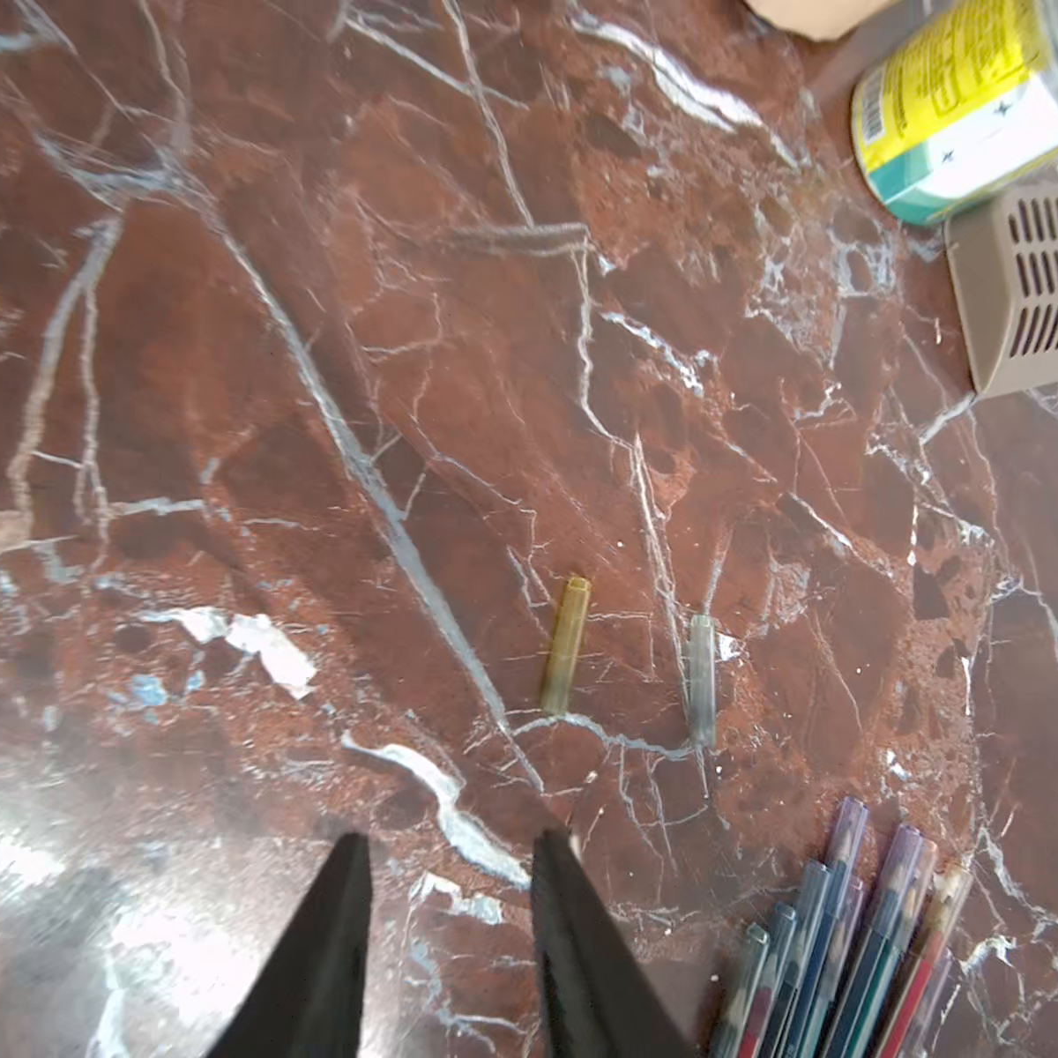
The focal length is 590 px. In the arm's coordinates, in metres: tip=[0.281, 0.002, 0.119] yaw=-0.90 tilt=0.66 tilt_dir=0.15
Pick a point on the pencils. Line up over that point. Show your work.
Pencils: at (838, 939)
Where the gripper would land: (333, 720)
Error right in the image ≈ 0.215 m
Error up in the image ≈ -0.101 m
Image right, in the arm's axes = (cos(yaw), sin(yaw)) = (cos(-0.90), sin(-0.90)) = (0.622, -0.783)
Image up, in the arm's axes = (-sin(yaw), cos(yaw)) = (0.783, 0.622)
Move = error right · image right + error up · image up = 0.215 · (0.622, -0.783) + (-0.101) · (0.783, 0.622) = (0.055, -0.231) m
Target = tip + move = (0.281, 0.002) + (0.055, -0.231) = (0.336, -0.229) m
Length of the move = √(0.055² + (-0.231)²) = 0.237 m
Already lined up (within 0.02 m)? 0.237 ≥ 0.02, so no
